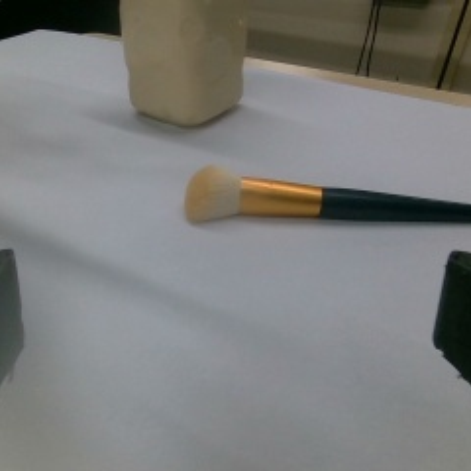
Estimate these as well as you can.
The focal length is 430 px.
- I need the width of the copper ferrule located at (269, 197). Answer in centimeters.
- approx. 1.9cm
